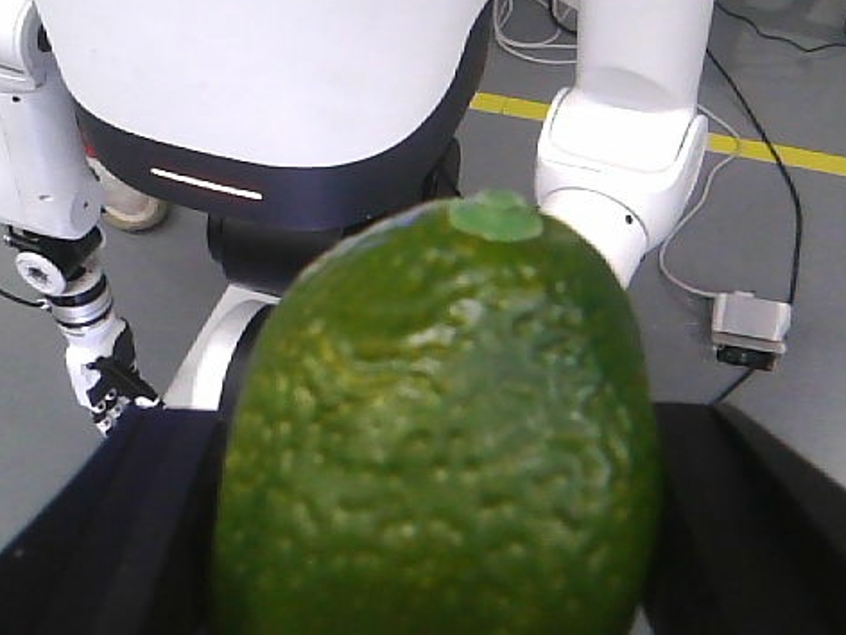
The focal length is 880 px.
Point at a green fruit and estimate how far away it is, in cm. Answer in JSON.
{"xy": [436, 526], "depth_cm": 8.6}
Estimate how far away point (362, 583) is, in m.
0.09
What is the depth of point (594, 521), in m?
0.09
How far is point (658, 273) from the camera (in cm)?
161.8
